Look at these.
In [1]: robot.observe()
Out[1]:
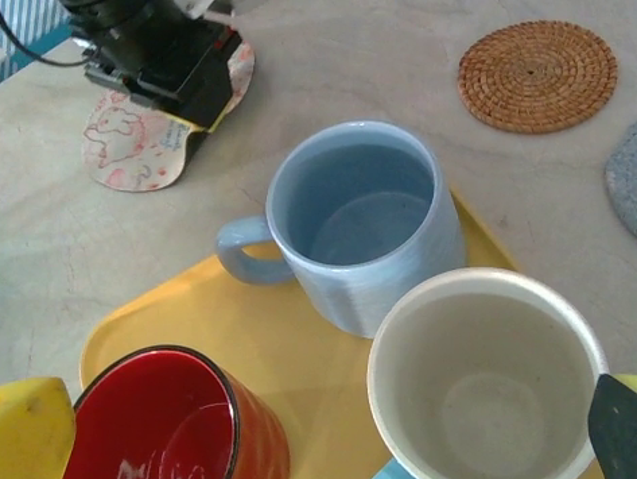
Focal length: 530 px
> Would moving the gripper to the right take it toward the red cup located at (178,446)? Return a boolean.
false
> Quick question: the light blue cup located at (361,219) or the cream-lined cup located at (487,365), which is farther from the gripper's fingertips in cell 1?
the light blue cup
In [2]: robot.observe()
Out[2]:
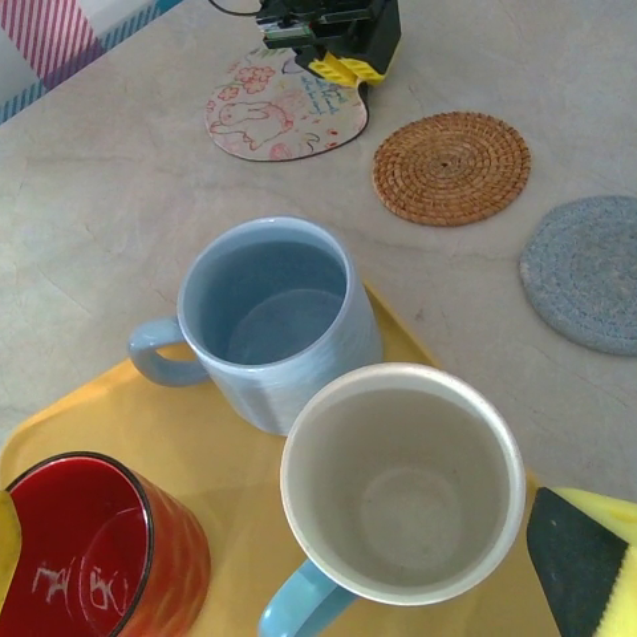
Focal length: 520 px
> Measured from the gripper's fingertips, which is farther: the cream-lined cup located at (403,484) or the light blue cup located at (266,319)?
the light blue cup
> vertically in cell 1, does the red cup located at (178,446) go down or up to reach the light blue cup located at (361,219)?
up
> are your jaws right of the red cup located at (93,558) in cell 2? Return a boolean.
true
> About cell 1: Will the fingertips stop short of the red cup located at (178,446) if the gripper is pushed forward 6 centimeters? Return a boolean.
true
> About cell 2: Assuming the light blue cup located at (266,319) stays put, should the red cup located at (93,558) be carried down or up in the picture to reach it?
up
